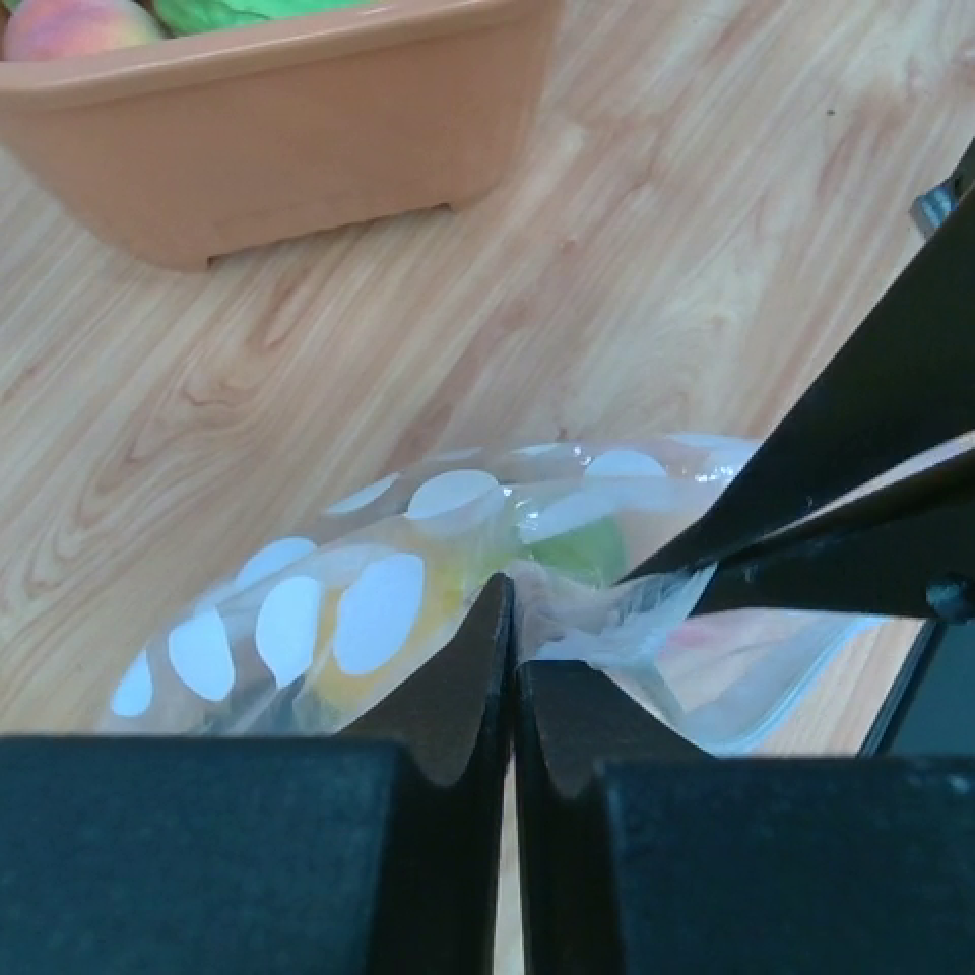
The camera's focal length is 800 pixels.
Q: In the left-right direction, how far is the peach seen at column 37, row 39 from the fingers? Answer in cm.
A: left by 19.7 cm
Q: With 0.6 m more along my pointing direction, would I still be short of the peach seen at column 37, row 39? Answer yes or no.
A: no
